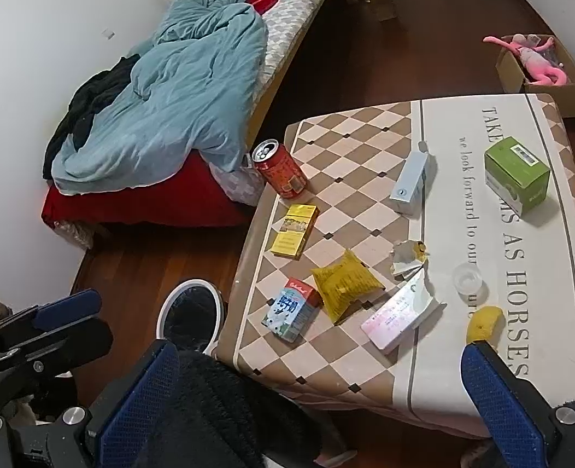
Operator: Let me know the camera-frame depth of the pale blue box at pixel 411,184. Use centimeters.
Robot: About 48.6 cm.
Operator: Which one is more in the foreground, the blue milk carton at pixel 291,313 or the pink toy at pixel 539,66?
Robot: It looks like the blue milk carton is nearer.
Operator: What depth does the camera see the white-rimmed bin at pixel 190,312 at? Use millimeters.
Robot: I'd estimate 974 mm.
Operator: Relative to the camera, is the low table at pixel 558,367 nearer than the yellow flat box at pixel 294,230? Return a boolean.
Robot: true
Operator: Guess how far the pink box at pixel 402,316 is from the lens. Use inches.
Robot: It's 15.4 in away.
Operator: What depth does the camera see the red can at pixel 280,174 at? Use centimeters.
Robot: That's 59.1 cm.
